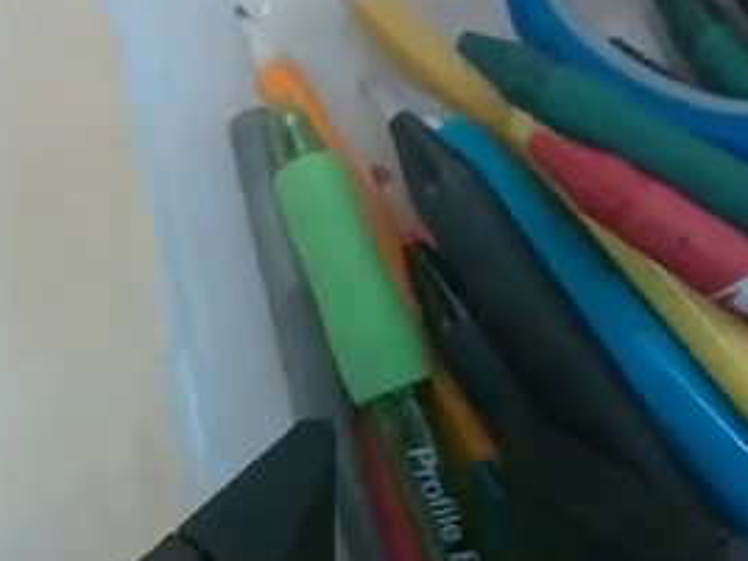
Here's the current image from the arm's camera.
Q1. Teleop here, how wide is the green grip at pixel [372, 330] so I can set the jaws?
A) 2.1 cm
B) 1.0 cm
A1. B

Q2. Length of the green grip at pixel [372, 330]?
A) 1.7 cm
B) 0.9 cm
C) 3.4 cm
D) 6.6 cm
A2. C

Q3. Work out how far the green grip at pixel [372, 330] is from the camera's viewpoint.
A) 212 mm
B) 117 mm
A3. B

